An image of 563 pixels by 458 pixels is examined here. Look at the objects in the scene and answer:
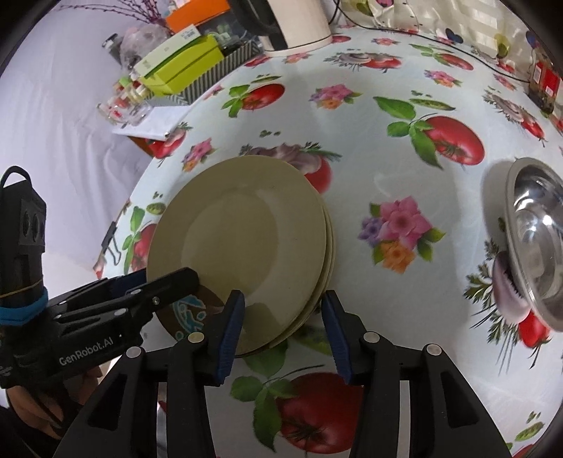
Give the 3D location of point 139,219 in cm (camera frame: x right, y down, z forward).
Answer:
(-19.5, -2.8, 25.2)

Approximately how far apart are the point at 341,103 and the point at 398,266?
0.181m

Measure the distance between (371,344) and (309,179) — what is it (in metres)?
0.138

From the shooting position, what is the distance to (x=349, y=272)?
0.447ft

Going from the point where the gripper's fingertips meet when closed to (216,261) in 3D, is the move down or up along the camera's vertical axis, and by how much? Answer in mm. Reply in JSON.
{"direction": "up", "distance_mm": 22}

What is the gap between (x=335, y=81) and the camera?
0.217 metres

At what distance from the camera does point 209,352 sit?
0.228ft

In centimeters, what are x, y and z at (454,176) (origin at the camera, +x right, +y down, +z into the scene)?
(14.0, -5.1, 12.8)

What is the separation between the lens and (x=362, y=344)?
0.070 metres

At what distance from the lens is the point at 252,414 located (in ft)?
0.391

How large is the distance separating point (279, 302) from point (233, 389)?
0.279 ft

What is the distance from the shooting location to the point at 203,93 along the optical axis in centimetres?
34.7

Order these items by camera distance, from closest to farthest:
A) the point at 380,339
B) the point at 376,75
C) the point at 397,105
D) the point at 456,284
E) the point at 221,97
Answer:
1. the point at 380,339
2. the point at 456,284
3. the point at 397,105
4. the point at 376,75
5. the point at 221,97

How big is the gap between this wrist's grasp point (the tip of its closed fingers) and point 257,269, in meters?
0.024

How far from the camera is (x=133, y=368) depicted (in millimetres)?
52

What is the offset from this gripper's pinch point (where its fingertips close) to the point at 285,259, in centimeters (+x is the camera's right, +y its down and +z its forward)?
(0.2, -2.5, -0.4)

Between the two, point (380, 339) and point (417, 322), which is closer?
point (380, 339)

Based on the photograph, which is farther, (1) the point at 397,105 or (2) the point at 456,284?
(1) the point at 397,105

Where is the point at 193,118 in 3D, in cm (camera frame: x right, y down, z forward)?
(-14.6, -20.2, 29.9)

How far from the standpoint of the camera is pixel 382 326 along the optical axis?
0.116 m

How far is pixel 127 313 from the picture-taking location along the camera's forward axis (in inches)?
3.02

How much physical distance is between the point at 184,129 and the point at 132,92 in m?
0.399

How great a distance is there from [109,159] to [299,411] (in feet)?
3.719

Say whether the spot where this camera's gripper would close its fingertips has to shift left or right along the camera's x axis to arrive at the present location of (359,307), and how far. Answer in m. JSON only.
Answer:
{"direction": "right", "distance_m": 0.048}

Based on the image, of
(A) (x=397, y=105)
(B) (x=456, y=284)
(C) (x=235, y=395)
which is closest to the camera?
(B) (x=456, y=284)

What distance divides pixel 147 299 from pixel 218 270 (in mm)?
53

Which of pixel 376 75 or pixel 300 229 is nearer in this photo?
pixel 300 229
